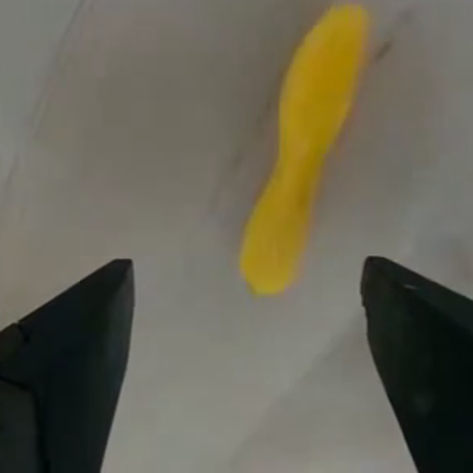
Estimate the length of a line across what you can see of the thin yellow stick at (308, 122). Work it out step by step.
True size ≈ 7.9 cm
Opposite edges: (253, 291), (347, 3)
Size in the image = √((347 − 253)² + (291 − 3)²) = 303 px
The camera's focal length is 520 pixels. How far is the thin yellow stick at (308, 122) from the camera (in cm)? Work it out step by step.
Distance from the camera = focal length × true size ÷ size in the image = 520 × 7.9 ÷ 303 = 13.6 cm
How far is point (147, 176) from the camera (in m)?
0.14
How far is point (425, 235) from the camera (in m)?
0.14
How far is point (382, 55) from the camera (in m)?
0.12
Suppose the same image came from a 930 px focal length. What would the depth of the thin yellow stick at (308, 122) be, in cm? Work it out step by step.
Distance from the camera = focal length × true size ÷ size in the image = 930 × 7.9 ÷ 303 = 24.2 cm
